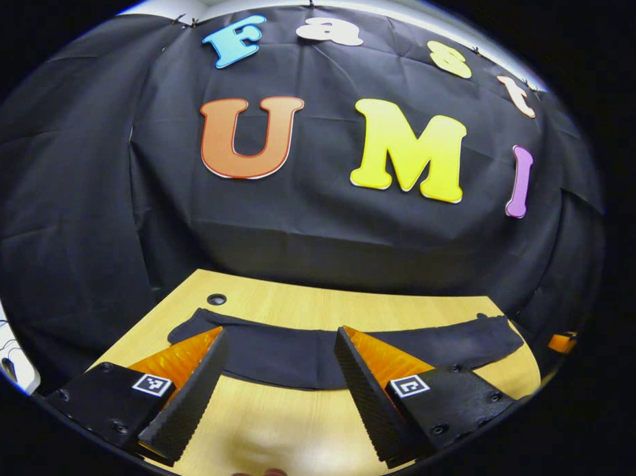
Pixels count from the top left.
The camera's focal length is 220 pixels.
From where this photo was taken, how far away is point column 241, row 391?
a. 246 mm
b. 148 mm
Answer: a. 246 mm
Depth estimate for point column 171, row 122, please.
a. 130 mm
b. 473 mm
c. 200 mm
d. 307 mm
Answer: b. 473 mm
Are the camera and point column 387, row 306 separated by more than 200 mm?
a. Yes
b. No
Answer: a. Yes
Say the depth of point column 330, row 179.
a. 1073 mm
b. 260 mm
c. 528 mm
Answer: c. 528 mm
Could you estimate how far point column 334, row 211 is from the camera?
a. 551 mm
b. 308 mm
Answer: a. 551 mm
